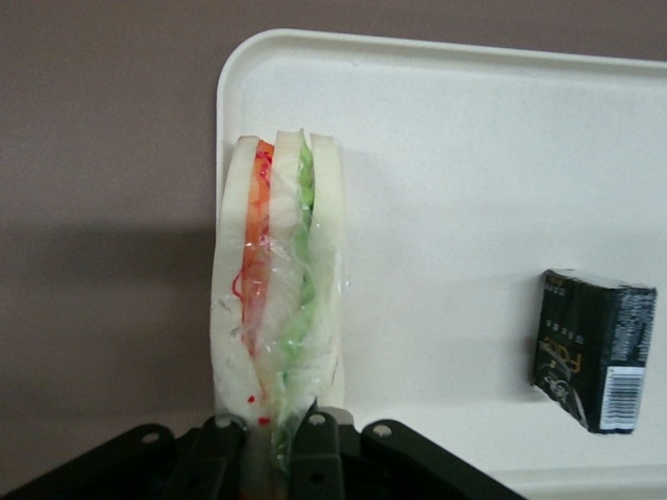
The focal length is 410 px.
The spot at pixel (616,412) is 58mm above the tabletop.
